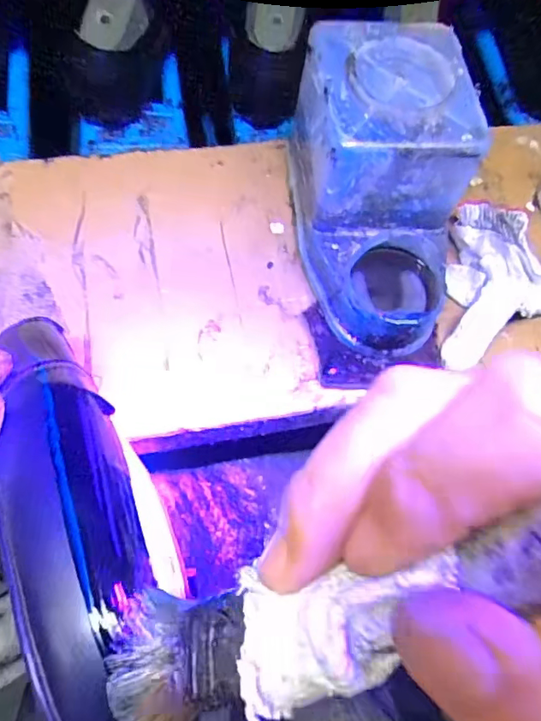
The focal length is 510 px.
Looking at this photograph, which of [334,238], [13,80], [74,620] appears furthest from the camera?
[13,80]

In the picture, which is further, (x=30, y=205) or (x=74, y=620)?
(x=30, y=205)

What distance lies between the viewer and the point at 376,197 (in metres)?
0.33

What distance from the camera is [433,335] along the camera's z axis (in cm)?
37.7

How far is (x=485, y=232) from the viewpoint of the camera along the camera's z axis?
1.261ft

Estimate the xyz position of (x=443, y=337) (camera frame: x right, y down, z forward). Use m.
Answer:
(0.128, -0.017, 0.377)

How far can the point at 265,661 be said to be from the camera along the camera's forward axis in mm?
105

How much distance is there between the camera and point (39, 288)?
1.213 ft

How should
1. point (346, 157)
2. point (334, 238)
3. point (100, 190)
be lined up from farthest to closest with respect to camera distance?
point (100, 190) → point (334, 238) → point (346, 157)

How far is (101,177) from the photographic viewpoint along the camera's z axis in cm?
40.7

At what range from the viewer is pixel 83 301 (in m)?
0.37

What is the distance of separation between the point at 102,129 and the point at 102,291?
186 mm

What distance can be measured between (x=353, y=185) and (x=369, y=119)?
0.04 meters

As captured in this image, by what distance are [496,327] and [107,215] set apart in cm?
30.4

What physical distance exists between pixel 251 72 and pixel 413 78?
211 millimetres

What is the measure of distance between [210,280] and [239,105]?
21.1cm

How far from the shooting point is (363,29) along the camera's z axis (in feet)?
1.09

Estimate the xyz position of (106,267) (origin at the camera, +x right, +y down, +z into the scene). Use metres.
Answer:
(-0.122, -0.069, 0.381)

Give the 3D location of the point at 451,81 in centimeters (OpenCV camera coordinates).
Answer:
(11.3, -17.3, 31.8)

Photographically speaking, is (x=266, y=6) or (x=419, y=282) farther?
(x=266, y=6)

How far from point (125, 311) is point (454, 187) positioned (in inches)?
9.41

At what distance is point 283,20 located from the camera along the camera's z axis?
0.42m

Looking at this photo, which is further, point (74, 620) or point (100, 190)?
point (100, 190)
